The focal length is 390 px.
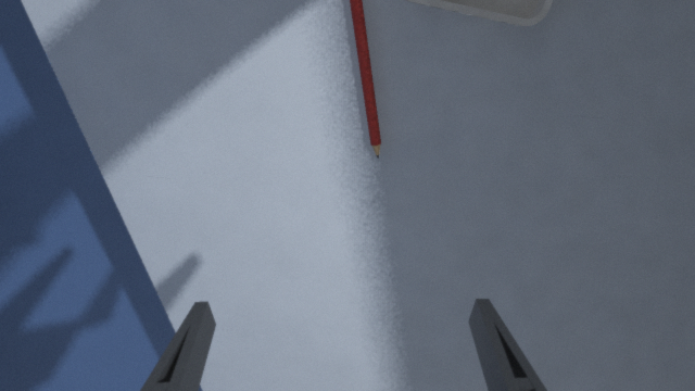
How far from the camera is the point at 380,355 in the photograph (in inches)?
16.72

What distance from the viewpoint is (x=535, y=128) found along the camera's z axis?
0.31 metres

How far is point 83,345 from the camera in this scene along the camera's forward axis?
2.017 ft

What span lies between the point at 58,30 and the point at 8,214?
359 millimetres

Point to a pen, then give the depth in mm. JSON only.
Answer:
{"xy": [366, 73], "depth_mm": 290}

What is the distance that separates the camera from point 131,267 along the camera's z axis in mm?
746

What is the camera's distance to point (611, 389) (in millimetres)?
424

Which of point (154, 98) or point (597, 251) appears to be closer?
point (154, 98)

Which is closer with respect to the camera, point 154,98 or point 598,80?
point 598,80

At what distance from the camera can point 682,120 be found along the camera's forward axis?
0.977ft

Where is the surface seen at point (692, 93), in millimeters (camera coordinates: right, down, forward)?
(258, -76, 289)

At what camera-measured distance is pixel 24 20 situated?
584 millimetres

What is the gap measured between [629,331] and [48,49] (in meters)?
0.58

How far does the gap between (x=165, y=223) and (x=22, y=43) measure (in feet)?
1.48

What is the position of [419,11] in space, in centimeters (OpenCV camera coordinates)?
(5.2, -13.2, 27.8)

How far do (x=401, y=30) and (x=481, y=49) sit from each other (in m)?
0.06

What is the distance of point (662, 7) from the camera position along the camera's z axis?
0.875ft
